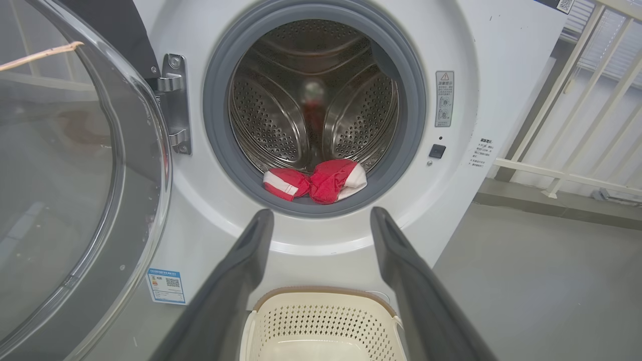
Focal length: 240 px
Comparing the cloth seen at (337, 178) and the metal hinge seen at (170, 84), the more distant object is the cloth.
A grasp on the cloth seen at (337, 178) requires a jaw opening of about 4 inches.
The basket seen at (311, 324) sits 22 inches from the camera.
